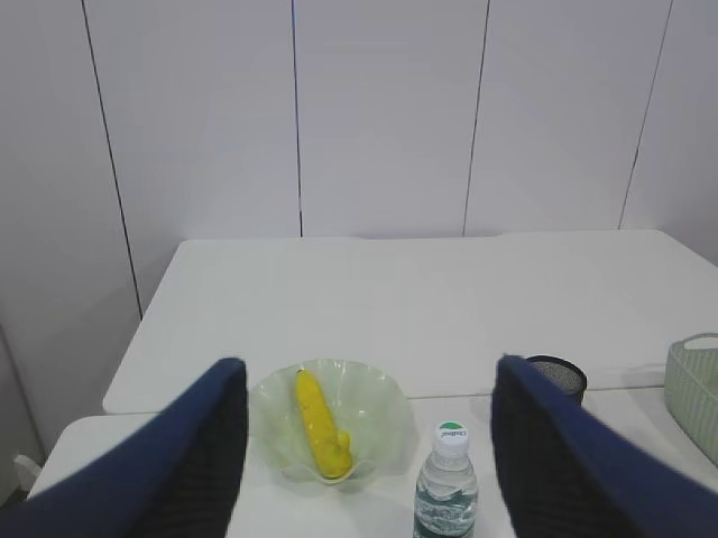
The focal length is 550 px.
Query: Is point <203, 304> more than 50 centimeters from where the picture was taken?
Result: Yep
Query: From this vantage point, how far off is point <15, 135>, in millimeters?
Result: Around 1169 millimeters
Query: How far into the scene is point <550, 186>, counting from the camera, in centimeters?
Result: Around 135.2 centimeters
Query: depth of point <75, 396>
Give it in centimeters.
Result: Around 148.4 centimeters
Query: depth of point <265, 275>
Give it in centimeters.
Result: Around 116.6 centimeters
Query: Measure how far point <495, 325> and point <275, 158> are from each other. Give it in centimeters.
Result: Around 61.0 centimeters
